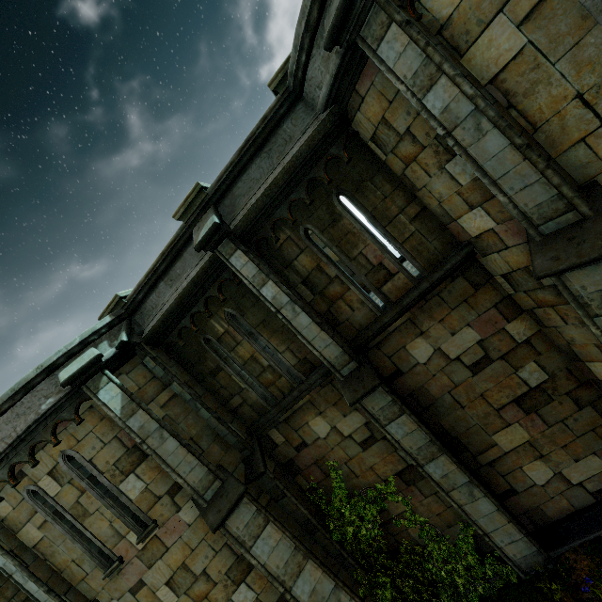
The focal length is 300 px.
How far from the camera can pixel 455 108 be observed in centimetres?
394

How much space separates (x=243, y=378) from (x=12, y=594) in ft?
25.8

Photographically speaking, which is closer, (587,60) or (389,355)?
(587,60)

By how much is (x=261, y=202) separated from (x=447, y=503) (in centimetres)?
788

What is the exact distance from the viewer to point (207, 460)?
7027mm

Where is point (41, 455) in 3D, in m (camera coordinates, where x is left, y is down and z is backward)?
(5.59, 3.34, -6.50)

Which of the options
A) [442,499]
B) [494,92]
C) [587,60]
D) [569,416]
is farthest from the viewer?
[442,499]

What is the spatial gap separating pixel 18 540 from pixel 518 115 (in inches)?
479

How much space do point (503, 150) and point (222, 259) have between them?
5.09 metres

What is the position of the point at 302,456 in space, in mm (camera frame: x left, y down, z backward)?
(-36, 3970, -7676)

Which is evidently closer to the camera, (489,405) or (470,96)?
(470,96)

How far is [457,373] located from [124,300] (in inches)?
309

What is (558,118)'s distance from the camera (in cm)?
365

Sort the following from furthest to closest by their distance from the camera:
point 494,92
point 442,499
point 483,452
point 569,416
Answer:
point 442,499 > point 483,452 > point 569,416 > point 494,92

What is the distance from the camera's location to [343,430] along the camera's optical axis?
724 cm

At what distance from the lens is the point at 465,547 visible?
664 centimetres

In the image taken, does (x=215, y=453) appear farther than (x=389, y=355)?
Yes

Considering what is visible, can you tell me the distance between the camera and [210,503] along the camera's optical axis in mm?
6738

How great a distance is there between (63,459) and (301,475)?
5.42m

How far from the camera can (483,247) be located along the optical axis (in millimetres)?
5531

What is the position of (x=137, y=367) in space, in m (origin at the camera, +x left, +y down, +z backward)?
(4.02, 1.63, -7.42)

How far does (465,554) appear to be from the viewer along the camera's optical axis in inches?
263

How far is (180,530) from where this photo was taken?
6789mm
